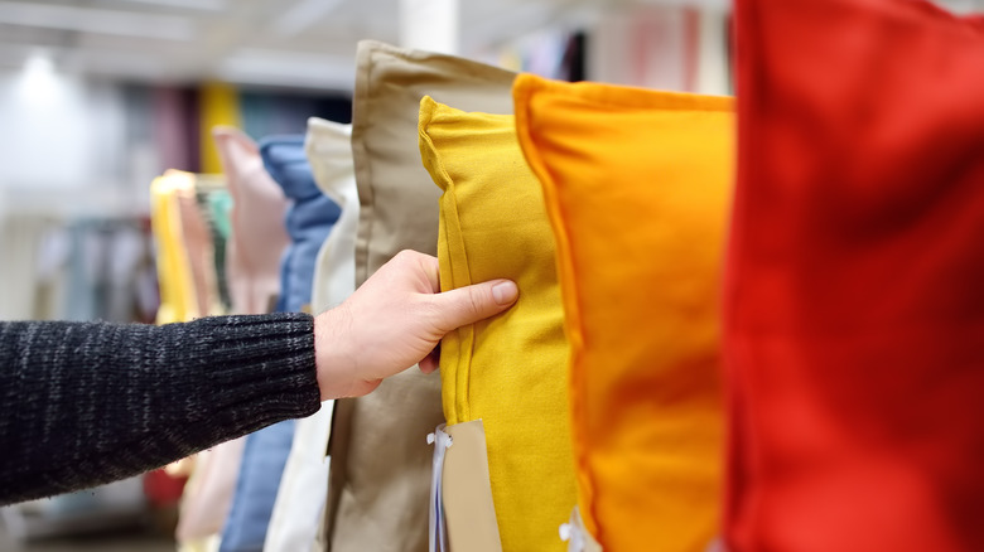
depth of the blue pillow @ (x=298, y=217) = 1.27 m
